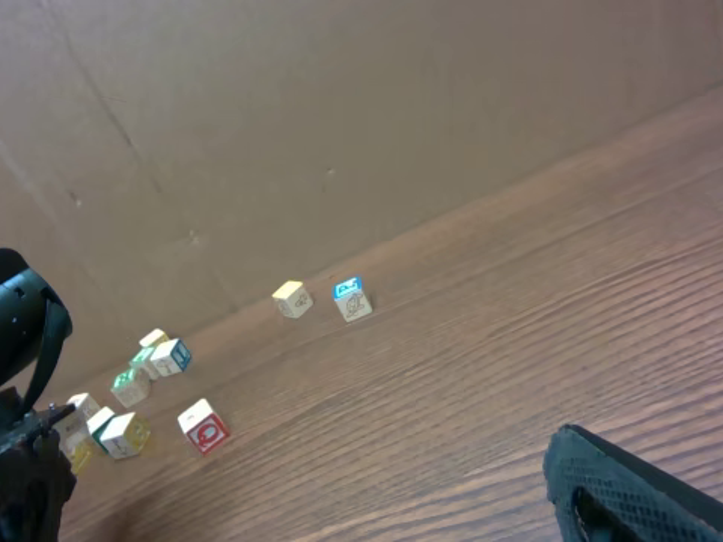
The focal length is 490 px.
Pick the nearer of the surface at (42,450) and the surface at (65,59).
The surface at (42,450)

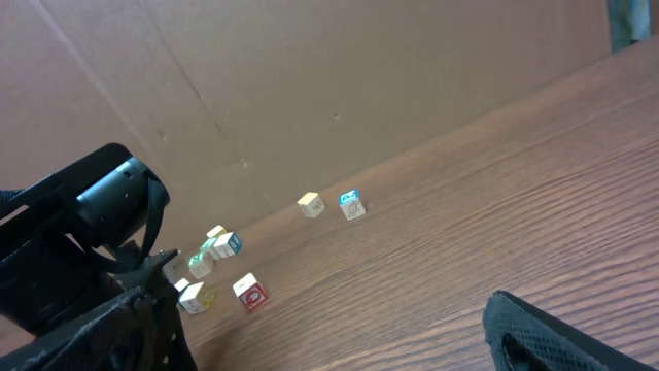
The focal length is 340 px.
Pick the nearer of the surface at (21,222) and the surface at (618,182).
The surface at (21,222)

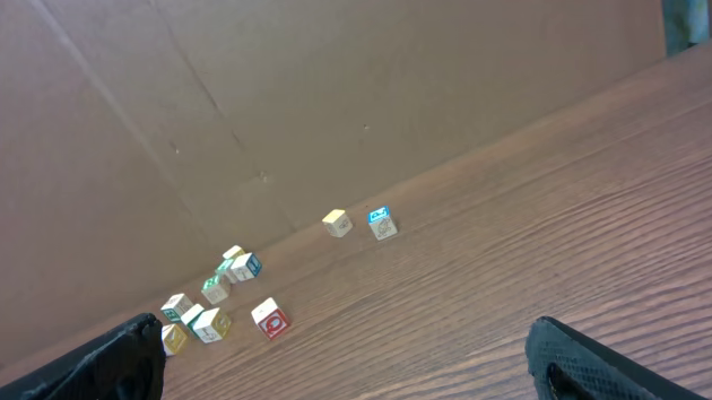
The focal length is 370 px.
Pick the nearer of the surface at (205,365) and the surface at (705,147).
The surface at (705,147)

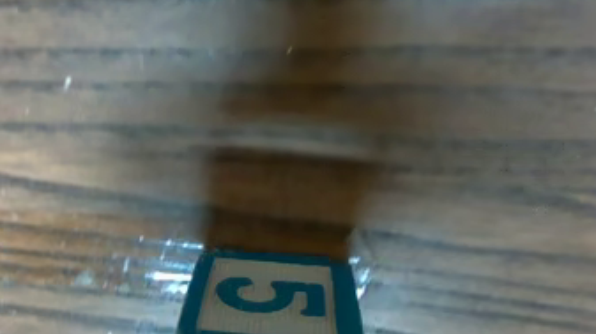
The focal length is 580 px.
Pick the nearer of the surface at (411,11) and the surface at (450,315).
The surface at (411,11)

